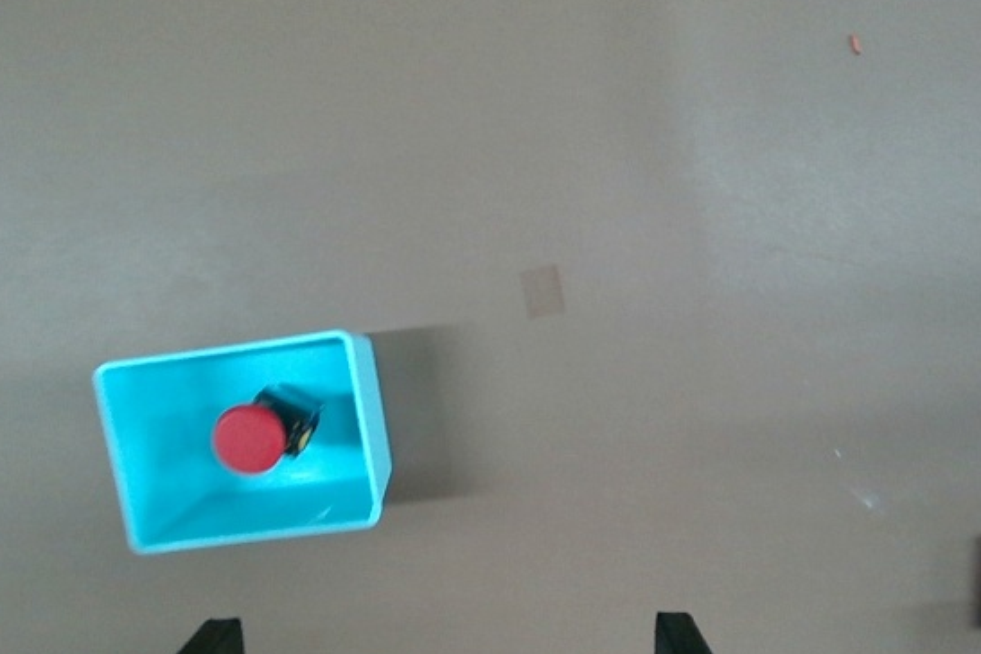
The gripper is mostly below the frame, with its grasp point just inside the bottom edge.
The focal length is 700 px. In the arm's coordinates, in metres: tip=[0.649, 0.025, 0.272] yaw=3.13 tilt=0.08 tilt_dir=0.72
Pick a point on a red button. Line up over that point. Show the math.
Red button: at (250, 437)
Spot straight below the gripper: (508, 405)
Gap right in the picture ≈ -0.131 m
Gap up in the picture ≈ -0.001 m
Picture right, in the arm's axes = (cos(yaw), sin(yaw)) = (cos(3.13), sin(3.13)) = (-1.000, 0.012)
Picture up, in the arm's axes = (-sin(yaw), cos(yaw)) = (-0.012, -1.000)
Move = gap right · picture right + gap up · picture up = -0.131 · (-1.000, 0.012) + (-0.001) · (-0.012, -1.000) = (0.131, -0.001) m
Target = tip + move = (0.649, 0.025) + (0.131, -0.001) = (0.780, 0.024) m
Distance to move = √(0.131² + (-0.001)²) = 0.131 m
Lined up before moving (within 0.02 m)? 0.131 ≥ 0.02, so no
